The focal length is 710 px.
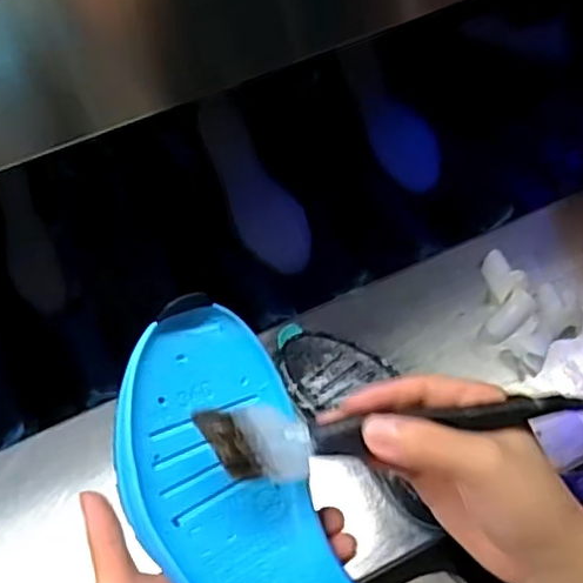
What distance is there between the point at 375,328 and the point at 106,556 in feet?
1.446

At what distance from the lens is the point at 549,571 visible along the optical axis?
1.036 ft

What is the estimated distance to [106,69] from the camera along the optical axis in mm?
792

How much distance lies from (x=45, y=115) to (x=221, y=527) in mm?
638

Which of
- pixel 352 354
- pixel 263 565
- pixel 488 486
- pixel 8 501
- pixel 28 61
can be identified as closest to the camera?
pixel 488 486

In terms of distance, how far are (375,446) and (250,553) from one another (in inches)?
3.31

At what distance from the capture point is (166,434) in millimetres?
335

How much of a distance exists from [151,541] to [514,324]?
46.8 cm

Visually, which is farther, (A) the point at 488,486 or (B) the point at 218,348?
(B) the point at 218,348

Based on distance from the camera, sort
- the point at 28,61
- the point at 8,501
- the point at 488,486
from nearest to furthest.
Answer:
the point at 488,486 → the point at 8,501 → the point at 28,61

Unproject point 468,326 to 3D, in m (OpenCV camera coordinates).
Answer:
(0.170, 0.034, 0.699)

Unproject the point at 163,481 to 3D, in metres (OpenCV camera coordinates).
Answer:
(-0.060, 0.089, 0.330)

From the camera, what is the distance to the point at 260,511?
343mm

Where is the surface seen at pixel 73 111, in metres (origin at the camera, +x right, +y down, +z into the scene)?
(-0.253, -0.210, 0.819)

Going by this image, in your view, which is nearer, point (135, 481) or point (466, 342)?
point (135, 481)

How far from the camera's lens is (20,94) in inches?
31.86

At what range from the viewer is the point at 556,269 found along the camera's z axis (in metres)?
0.755

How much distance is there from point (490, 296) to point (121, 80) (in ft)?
1.525

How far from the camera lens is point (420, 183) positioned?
34.90 inches

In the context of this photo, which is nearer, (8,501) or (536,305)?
(8,501)

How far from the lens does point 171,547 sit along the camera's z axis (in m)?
0.320

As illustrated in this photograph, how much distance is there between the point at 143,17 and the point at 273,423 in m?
0.575

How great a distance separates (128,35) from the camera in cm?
76.5
